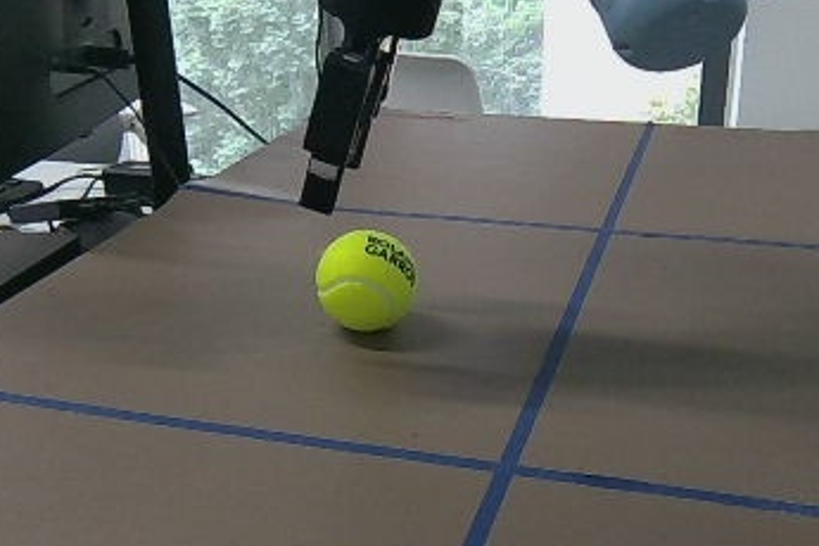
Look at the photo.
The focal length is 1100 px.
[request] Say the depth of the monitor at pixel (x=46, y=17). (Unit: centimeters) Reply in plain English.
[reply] In this image, the depth of the monitor at pixel (x=46, y=17) is roughly 101.8 centimeters.
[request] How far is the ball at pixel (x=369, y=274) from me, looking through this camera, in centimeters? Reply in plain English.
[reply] Relative to the camera, the ball at pixel (x=369, y=274) sits at a depth of 71.8 centimeters.
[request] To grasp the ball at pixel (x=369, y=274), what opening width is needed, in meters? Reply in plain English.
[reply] For the ball at pixel (x=369, y=274), the width is 0.064 meters.
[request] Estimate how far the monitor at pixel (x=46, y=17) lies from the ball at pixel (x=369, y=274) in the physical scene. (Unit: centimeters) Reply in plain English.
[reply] As the crow flies, the ball at pixel (x=369, y=274) to the monitor at pixel (x=46, y=17) is 50.3 centimeters.
